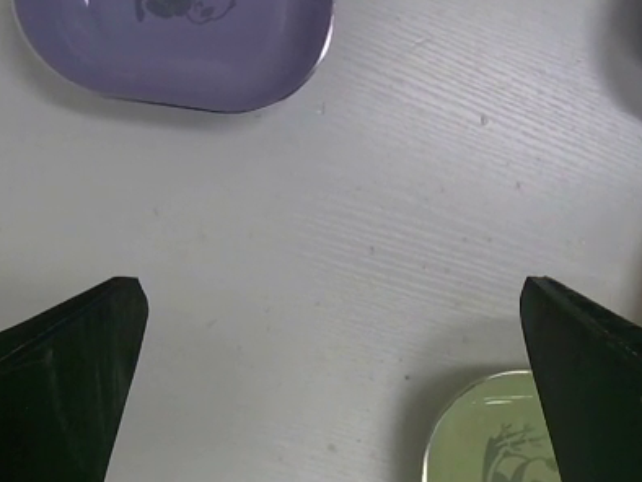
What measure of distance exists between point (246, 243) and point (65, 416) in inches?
8.76

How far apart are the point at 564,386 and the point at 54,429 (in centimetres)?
9.3

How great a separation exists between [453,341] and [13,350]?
0.920 feet

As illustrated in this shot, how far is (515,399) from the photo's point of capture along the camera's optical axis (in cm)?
35.6

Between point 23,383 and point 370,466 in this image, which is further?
point 370,466

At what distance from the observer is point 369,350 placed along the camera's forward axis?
347 mm

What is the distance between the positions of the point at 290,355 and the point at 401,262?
0.077 meters

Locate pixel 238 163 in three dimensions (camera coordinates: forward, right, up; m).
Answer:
(0.330, -0.042, 0.040)

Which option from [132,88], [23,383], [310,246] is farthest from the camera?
[310,246]

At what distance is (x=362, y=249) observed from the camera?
0.341 metres

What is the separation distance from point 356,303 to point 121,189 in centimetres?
13.4

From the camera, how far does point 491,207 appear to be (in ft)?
1.133

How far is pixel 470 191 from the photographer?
343 millimetres

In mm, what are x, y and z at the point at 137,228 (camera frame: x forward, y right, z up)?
(328, -93, 6)

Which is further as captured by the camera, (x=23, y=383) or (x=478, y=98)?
(x=478, y=98)

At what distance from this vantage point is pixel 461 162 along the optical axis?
1.120ft

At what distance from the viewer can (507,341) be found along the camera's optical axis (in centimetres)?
35.4

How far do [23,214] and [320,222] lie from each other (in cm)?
14.8

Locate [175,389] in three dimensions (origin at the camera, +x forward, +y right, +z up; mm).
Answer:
(338, -75, -77)

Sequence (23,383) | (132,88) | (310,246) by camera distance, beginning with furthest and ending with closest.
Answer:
(310,246) > (132,88) > (23,383)

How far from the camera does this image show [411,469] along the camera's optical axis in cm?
35.6

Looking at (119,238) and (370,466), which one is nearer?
(119,238)

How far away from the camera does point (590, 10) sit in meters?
0.340
